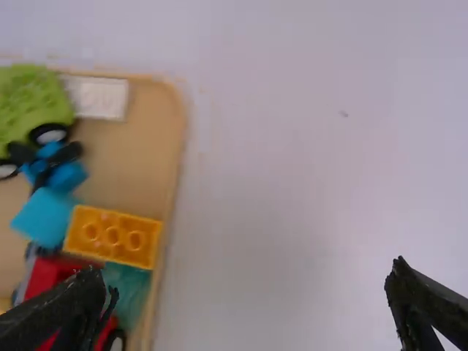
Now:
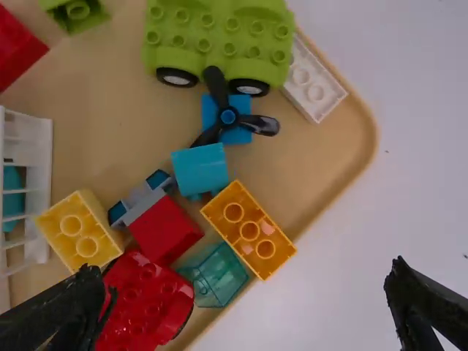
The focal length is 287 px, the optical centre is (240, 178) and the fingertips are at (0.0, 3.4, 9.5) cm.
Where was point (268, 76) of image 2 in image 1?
[46, 117]
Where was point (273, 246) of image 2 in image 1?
[140, 233]
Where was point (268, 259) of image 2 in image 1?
[144, 247]
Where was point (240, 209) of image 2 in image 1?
[96, 224]
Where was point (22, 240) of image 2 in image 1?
out of view
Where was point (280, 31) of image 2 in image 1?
[40, 82]
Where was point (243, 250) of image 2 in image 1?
[119, 254]
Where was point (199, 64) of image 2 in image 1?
[1, 148]
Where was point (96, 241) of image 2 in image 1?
out of view
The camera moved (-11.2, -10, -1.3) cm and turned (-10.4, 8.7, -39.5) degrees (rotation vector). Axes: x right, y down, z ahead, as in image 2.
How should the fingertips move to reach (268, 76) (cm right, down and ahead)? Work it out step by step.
Same point in image 1: (46, 117)
Lens distortion: small
Without the rotation = (46, 117) rotated by (10.4, -8.7, 39.5) degrees = (79, -102)
Parallax in x = 79 - 268 = -189 px
Pixels from centre = 79 - 240 = -161 px
Depth = (focal length · move right - pixels from centre · move ahead) / parallax = (287 · (-11.2) - (-161) · (-1.3)) / (-189) = (-3214.4 - 209.3) / (-189) = -3423.7 / (-189) = 18.1 cm
Right of the camera = (x - centre x) · depth / focal length = (268 - 240) · 18.1 / 287 = 1.8 cm
Down from the camera = (y - centre y) · depth / focal length = (76 - 178) · 18.1 / 287 = -6.4 cm
Offset = (right, down, depth) - fingertips = (1.8, -6.4, 18.1) - (0.0, 3.4, 9.5) = (1.8, -9.8, 8.6) cm
Between the fingers? no
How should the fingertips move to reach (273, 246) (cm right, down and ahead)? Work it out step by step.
Same point in image 1: (140, 233)
Lens distortion: small
Without the rotation = (140, 233) rotated by (10.4, -8.7, 39.5) degrees = (95, 89)
Parallax in x = 95 - 273 = -178 px
Pixels from centre = 95 - 240 = -145 px
Depth = (focal length · move right - pixels from centre · move ahead) / parallax = (287 · (-11.2) - (-145) · (-1.3)) / (-178) = (-3214.4 - 188.5) / (-178) = -3402.9 / (-178) = 19.1 cm
Right of the camera = (x - centre x) · depth / focal length = (273 - 240) · 19.1 / 287 = 2.2 cm
Down from the camera = (y - centre y) · depth / focal length = (246 - 178) · 19.1 / 287 = 4.5 cm
Offset = (right, down, depth) - fingertips = (2.2, 4.5, 19.1) - (0.0, 3.4, 9.5) = (2.2, 1.1, 9.6) cm
Between the fingers? no
